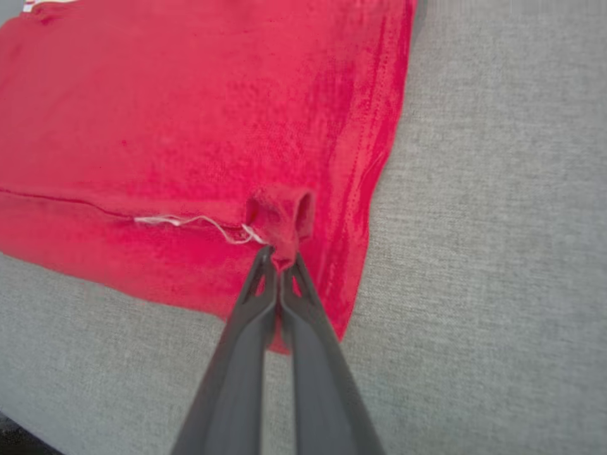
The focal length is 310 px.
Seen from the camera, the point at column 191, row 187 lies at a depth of 16.9 cm.
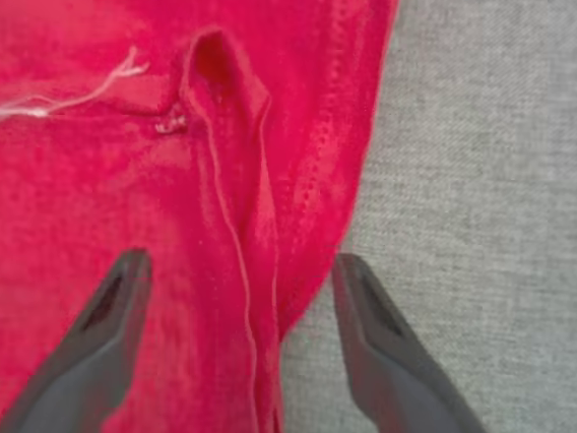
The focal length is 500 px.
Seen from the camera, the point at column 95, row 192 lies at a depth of 12.7 cm.
